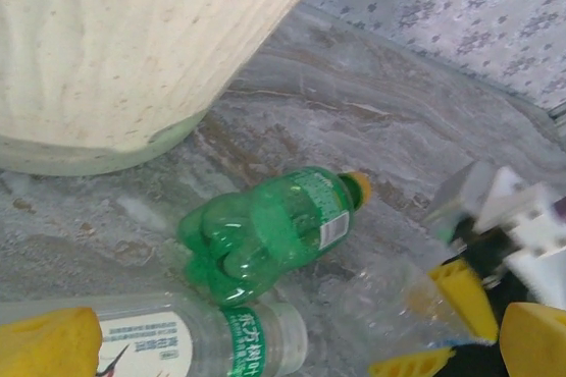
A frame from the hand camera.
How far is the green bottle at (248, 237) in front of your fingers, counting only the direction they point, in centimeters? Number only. 11.0
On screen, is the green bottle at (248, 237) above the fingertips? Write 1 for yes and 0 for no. 1
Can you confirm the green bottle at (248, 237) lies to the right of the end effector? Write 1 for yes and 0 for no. 0
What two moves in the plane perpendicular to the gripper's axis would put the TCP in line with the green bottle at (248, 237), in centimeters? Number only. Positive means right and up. -2.6, -4.9
